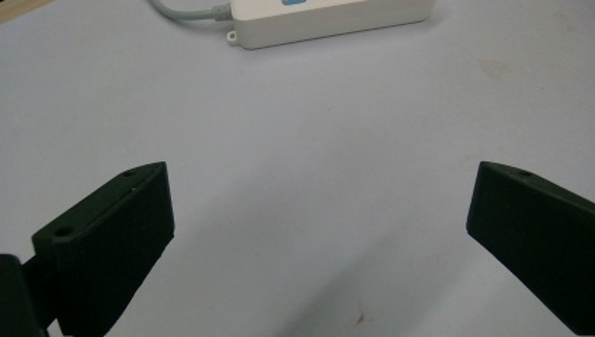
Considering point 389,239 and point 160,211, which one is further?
point 389,239

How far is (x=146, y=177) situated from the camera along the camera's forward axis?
0.262ft

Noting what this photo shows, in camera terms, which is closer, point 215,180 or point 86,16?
point 215,180

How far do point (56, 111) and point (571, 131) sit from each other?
36.7 cm

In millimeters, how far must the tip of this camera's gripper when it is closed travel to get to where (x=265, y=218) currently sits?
83

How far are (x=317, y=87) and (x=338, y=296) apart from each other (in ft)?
0.483

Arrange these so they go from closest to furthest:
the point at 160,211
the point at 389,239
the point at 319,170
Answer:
the point at 160,211
the point at 389,239
the point at 319,170

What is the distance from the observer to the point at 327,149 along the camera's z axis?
204 mm

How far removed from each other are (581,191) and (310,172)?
155 mm

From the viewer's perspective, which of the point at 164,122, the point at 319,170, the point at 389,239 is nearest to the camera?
the point at 389,239

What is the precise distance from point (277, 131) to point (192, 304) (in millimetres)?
119

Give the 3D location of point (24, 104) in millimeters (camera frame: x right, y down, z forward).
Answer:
(-221, -52, 245)

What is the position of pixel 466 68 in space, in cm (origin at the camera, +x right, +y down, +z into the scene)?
(12.5, -7.4, 22.4)

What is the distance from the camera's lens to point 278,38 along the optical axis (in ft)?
0.818

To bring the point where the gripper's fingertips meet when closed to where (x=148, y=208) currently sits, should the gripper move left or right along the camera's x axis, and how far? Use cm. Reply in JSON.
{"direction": "left", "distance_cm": 4.9}

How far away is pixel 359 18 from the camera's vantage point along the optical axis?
247 mm

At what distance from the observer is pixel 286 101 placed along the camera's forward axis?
22.7cm

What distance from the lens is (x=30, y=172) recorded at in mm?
213

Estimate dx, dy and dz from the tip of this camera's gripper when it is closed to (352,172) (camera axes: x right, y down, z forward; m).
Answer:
(0.025, 0.000, 0.083)

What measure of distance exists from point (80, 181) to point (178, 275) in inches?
4.01

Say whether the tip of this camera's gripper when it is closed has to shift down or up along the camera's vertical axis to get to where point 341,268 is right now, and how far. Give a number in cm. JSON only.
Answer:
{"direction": "down", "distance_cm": 5.3}

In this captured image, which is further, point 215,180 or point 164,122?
point 164,122

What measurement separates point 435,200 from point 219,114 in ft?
0.519

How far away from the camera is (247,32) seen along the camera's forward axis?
241 millimetres

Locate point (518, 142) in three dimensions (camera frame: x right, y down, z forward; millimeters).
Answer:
(138, -16, 189)

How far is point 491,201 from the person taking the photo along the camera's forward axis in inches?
3.36

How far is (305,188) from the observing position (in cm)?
19.1
